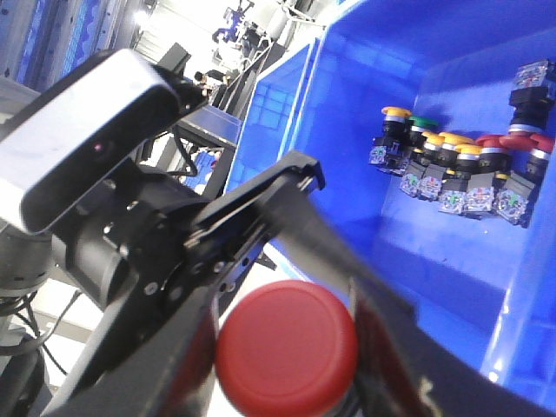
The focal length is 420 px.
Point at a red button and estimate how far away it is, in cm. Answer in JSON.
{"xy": [287, 347], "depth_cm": 9.5}
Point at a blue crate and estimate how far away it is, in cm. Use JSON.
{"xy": [418, 261], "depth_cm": 46.9}
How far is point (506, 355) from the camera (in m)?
0.181
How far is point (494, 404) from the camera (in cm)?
6.2
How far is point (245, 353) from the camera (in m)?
0.095
